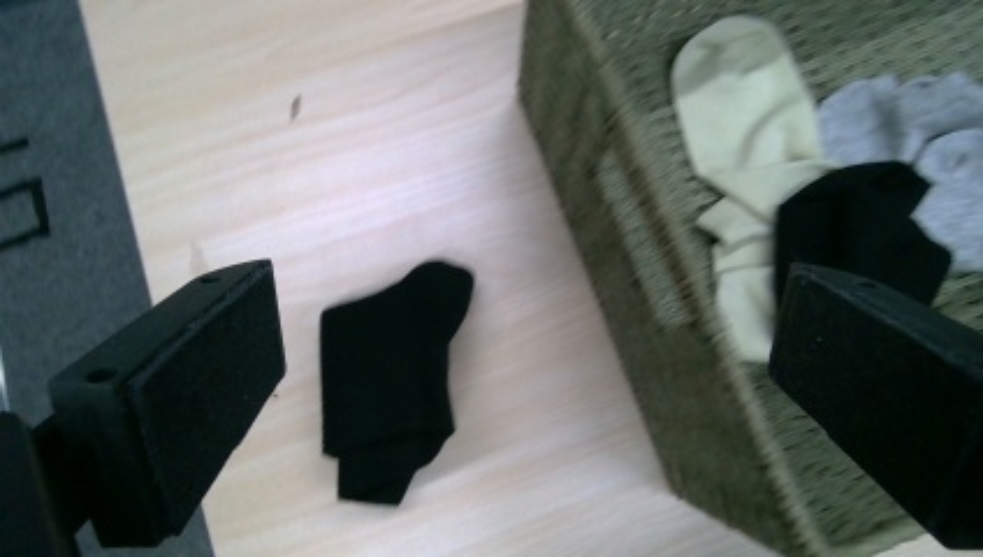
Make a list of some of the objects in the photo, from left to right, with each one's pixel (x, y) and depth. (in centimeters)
dark gray felt fabric: [70, 270]; 94.2 cm
black sock: [388, 409]; 26.6 cm
woven basket: [594, 89]; 20.2 cm
cream sock: [745, 110]; 30.6 cm
black sock: [856, 219]; 25.4 cm
gray sock: [858, 124]; 30.1 cm
gray sock: [928, 107]; 27.3 cm
gray sock: [951, 212]; 27.7 cm

